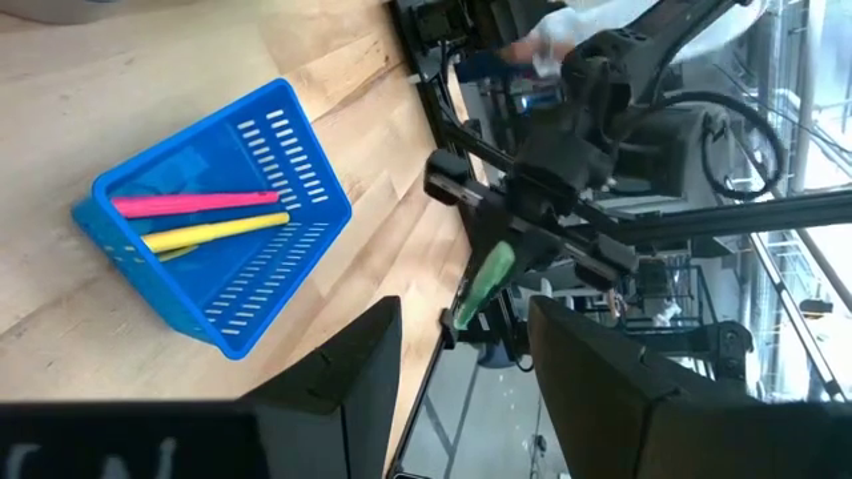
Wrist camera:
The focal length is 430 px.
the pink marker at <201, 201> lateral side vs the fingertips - Left.
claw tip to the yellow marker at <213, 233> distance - 0.228 m.
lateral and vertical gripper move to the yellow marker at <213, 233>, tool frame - Left: 0.151 m, down: 0.034 m.
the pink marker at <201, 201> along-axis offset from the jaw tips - 0.167 m.
